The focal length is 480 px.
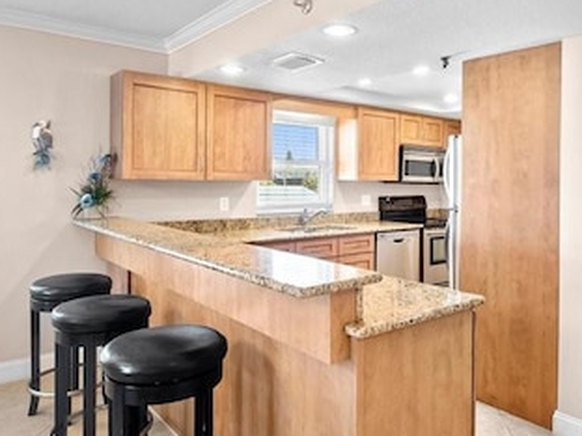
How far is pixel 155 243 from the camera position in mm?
2360

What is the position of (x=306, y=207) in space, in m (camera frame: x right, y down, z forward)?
(0.20, -0.12, 5.12)

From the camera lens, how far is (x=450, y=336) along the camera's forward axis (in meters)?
1.72

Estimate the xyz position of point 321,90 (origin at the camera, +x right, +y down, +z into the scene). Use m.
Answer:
(0.29, -1.12, 4.13)

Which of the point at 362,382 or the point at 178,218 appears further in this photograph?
the point at 178,218

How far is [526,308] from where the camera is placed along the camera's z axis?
268 cm

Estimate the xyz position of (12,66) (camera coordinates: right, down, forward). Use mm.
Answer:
(-1862, -1042, 3415)

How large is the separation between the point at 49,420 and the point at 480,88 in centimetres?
320

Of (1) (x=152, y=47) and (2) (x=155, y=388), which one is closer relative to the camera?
(2) (x=155, y=388)

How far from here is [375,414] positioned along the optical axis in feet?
4.99

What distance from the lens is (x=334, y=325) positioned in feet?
4.72

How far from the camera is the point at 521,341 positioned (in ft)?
8.91

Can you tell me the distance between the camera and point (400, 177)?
537 centimetres

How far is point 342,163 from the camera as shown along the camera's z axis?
5.16 metres

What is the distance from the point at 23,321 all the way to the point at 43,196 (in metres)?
0.87

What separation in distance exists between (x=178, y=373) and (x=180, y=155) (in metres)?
2.45

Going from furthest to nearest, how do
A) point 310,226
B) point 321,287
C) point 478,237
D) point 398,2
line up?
point 310,226 > point 478,237 > point 398,2 > point 321,287

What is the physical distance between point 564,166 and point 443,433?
1564mm

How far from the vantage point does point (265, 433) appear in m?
1.94

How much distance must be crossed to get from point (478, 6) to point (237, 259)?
1530 mm

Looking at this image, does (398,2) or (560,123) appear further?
(560,123)

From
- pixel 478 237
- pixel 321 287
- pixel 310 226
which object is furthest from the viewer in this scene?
pixel 310 226

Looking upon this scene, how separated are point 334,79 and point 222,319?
215 centimetres
